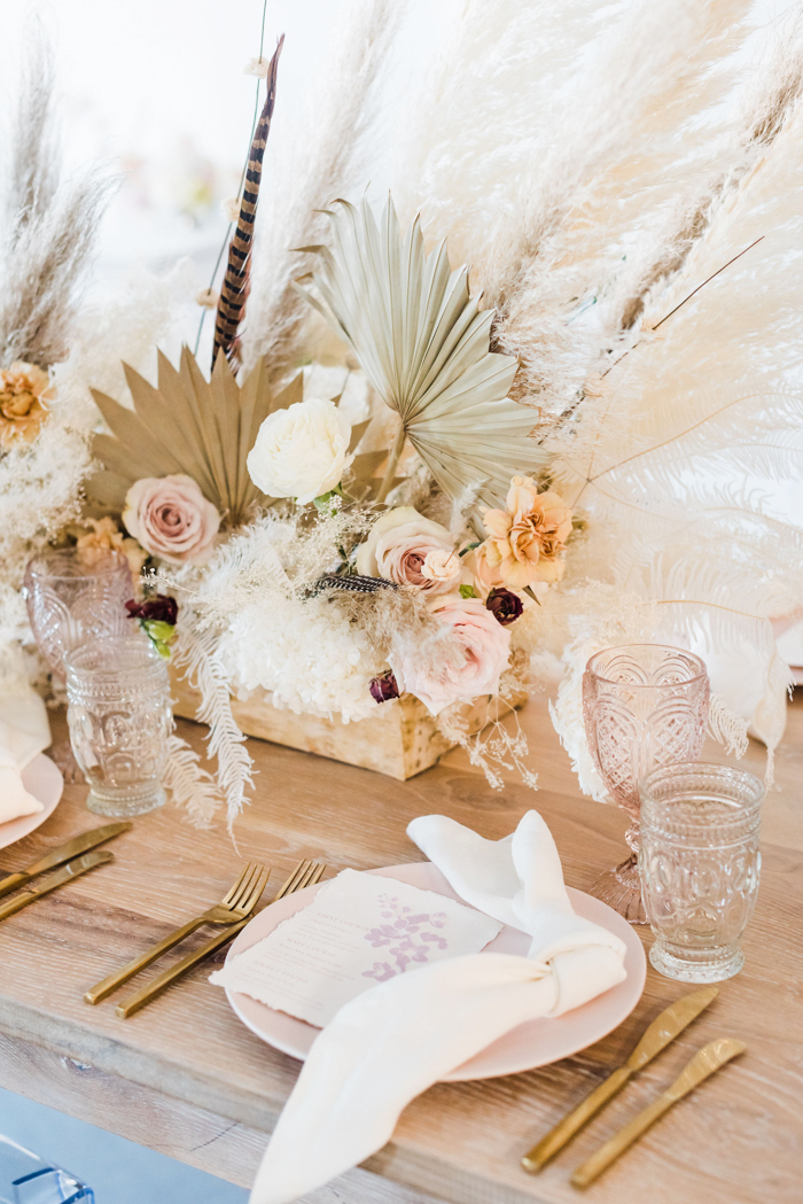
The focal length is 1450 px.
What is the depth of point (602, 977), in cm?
82.4
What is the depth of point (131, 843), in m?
1.064
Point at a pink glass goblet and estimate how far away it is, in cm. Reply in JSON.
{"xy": [640, 738], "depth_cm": 95.4}
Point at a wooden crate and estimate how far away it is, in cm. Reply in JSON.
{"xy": [359, 739], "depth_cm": 116.9}
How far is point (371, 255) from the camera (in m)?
1.092
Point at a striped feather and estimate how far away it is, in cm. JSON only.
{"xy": [243, 234], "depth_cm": 123.5}
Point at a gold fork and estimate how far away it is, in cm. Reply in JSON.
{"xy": [190, 960], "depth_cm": 90.2}
